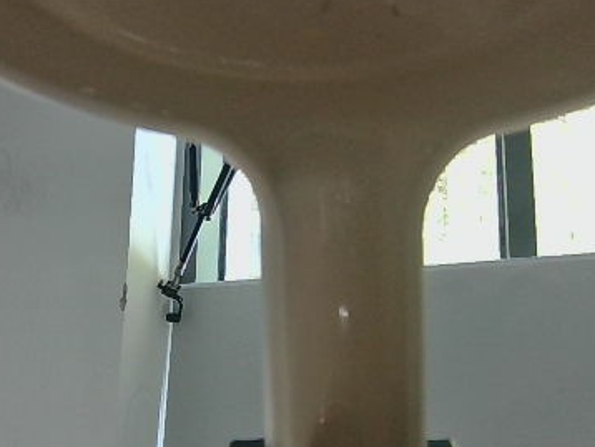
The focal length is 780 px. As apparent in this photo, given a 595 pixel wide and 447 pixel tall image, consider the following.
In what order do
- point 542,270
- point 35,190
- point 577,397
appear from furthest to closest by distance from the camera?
point 35,190
point 542,270
point 577,397

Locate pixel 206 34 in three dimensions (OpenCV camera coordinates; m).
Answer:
(-0.022, -0.046, 0.194)

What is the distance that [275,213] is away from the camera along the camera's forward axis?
0.146 metres

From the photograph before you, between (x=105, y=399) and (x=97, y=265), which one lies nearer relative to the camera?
(x=105, y=399)

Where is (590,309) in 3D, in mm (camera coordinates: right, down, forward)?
(644, 190, 1703)

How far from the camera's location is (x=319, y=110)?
16.1cm

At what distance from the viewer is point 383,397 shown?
0.141m

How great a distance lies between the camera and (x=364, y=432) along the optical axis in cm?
14.0

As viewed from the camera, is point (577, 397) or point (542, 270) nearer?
point (577, 397)

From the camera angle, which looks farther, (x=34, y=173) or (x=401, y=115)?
(x=34, y=173)

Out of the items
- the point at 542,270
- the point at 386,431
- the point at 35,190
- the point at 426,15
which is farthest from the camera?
the point at 35,190

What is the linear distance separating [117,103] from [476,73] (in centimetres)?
8.0

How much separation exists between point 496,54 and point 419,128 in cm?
5.2

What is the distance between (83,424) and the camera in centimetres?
170.6

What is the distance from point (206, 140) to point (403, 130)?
0.038m

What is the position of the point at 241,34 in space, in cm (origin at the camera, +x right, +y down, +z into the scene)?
(-1.4, -4.6, 19.4)

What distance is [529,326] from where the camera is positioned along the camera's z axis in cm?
173.3

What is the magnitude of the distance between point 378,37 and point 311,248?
74mm

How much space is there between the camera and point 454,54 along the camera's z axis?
0.638ft

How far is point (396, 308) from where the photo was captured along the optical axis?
0.142 meters

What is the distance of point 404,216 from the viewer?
14.5 centimetres

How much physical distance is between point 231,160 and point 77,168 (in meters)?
1.902

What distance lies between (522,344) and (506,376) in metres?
0.081
